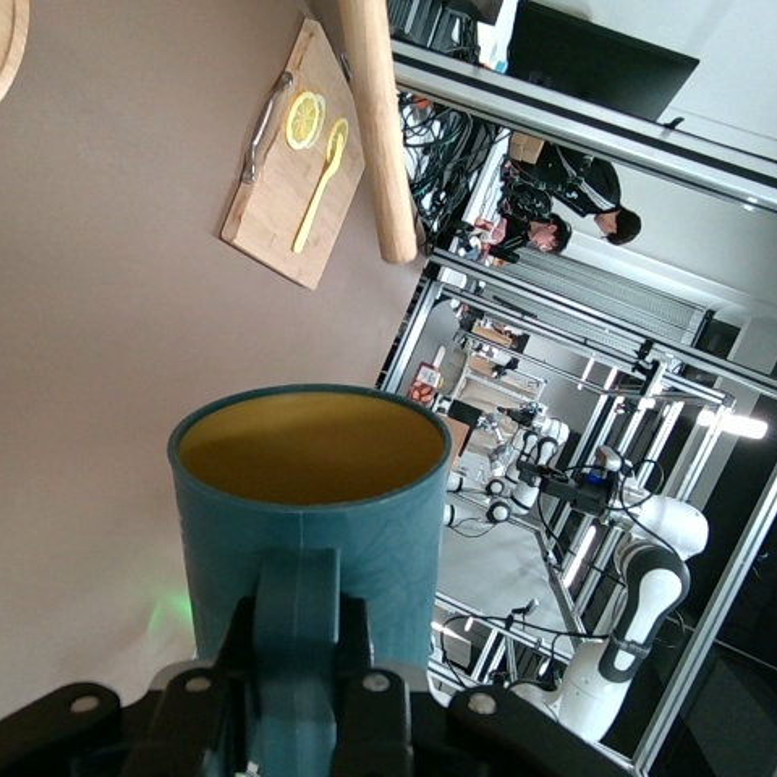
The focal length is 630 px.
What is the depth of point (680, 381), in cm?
225.7
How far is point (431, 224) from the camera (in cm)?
173.5
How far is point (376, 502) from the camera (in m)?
0.145
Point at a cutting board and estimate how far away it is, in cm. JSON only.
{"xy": [267, 209], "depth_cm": 69.4}
